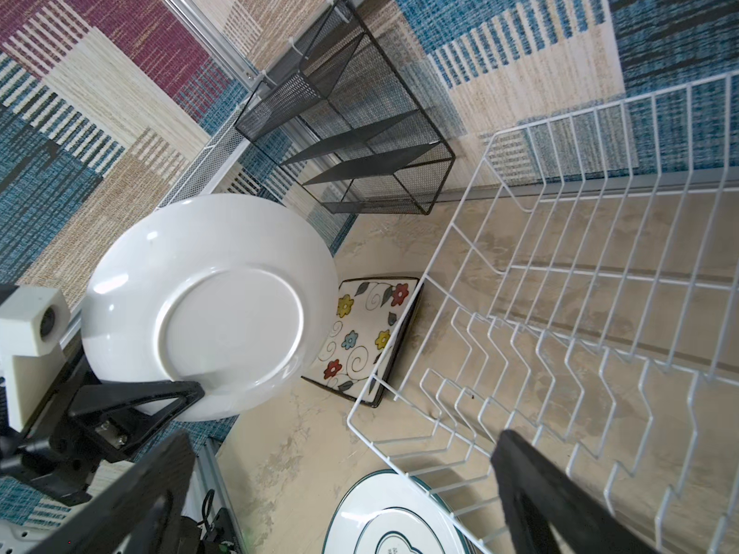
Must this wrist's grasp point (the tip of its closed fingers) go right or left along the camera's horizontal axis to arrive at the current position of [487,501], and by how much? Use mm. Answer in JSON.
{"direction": "right", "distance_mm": 125}

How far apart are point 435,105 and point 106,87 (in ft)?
2.078

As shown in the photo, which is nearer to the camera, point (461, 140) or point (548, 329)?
point (548, 329)

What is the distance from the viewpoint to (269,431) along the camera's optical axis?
0.637 meters

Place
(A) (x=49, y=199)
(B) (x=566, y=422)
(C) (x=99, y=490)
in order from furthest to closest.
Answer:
(C) (x=99, y=490) → (A) (x=49, y=199) → (B) (x=566, y=422)

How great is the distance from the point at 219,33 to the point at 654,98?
0.769 m

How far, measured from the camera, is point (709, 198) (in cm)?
37.9

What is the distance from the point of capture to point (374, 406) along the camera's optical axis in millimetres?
457

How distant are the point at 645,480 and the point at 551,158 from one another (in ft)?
1.329

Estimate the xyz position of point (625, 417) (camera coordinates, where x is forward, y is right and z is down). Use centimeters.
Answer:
(32.2, 24.4, 12.6)

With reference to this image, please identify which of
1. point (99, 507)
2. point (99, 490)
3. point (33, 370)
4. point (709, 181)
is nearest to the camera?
point (99, 507)

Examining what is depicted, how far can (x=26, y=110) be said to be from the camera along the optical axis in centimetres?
50.0

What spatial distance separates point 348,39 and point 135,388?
1.672 feet

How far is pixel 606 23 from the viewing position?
0.353m

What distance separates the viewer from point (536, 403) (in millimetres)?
375

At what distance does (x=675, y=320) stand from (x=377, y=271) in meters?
0.459

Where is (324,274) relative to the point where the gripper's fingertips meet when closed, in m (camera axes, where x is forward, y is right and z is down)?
(0.183, -0.033, -0.051)

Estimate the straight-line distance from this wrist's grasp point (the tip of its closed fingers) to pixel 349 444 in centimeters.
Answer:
45.2

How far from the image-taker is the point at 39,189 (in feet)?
1.717

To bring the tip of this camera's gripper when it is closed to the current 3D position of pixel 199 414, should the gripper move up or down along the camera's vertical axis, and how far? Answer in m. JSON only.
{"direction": "down", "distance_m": 0.063}

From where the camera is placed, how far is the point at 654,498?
285 millimetres

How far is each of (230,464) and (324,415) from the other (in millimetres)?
281

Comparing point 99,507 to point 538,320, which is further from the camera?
point 538,320

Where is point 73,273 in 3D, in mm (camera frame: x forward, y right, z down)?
(570, -588, -6)

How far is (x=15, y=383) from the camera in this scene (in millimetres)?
172

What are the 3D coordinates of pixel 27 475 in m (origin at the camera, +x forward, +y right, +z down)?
(0.178, -0.214, 0.117)

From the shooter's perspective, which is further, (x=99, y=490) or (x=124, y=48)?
(x=99, y=490)
